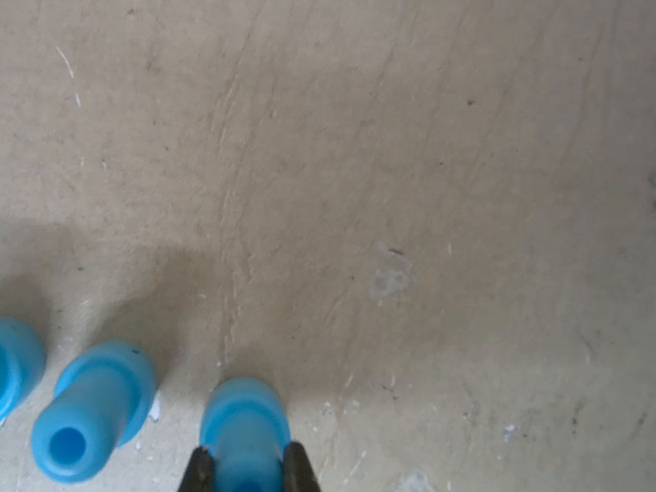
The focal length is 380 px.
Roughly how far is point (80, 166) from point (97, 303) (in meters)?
0.040

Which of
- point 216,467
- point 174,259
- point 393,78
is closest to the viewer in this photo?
point 216,467

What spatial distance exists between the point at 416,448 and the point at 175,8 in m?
0.155

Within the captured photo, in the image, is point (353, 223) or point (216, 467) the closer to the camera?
point (216, 467)

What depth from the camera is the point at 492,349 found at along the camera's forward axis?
0.147 meters

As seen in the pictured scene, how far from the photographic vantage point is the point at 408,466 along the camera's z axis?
0.138 meters

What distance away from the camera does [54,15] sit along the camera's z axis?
10.3 centimetres

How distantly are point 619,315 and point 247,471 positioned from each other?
14.2cm

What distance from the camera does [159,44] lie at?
0.370 ft

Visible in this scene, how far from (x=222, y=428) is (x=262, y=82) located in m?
0.097

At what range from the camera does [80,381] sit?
0.276 feet

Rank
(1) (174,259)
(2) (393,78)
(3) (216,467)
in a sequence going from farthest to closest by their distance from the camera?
(2) (393,78), (1) (174,259), (3) (216,467)

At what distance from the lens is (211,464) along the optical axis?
0.085 metres

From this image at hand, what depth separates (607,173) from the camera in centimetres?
15.9

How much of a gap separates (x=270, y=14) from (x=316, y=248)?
7.2cm

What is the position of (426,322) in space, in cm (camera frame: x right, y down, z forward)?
(3.1, 2.4, 14.0)

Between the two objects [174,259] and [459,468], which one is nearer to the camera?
[174,259]

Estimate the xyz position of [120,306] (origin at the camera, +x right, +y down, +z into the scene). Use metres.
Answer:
(-0.064, 0.018, 0.109)

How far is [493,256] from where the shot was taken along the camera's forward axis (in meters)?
0.147

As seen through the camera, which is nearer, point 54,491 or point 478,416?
point 54,491

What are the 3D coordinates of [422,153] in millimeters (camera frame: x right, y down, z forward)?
(29, -29, 139)

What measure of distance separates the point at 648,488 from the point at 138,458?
0.178 meters

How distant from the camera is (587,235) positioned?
15.7 cm
